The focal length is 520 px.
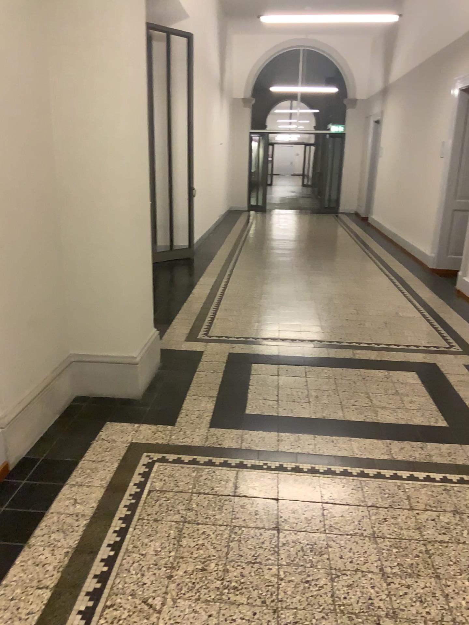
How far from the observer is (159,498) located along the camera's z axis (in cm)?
237

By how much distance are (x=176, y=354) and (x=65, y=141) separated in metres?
1.80

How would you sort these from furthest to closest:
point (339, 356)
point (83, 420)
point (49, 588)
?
point (339, 356)
point (83, 420)
point (49, 588)

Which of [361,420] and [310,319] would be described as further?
[310,319]

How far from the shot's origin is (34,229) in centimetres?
271

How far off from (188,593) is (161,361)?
2.20 meters

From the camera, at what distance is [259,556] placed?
6.67 ft

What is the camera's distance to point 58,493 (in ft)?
7.81

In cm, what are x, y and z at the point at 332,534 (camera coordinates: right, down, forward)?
(41, 96, 217)

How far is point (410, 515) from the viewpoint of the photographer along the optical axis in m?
2.30

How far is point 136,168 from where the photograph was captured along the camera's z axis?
3.02 meters

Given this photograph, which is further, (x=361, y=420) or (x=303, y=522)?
(x=361, y=420)

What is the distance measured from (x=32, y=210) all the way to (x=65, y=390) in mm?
1127

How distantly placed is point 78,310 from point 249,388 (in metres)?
1.24

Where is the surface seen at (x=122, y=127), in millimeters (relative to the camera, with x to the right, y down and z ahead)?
(-631, -1013, 2938)

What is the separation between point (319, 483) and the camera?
8.27 feet

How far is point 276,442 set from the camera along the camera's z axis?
113 inches

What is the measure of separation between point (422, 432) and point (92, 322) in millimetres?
2105

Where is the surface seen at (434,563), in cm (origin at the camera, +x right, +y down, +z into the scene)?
(79, 101, 203)

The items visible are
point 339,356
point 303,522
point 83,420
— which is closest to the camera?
point 303,522

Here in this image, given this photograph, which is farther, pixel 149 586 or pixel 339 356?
pixel 339 356

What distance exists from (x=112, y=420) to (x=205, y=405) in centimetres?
58

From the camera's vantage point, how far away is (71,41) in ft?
9.27
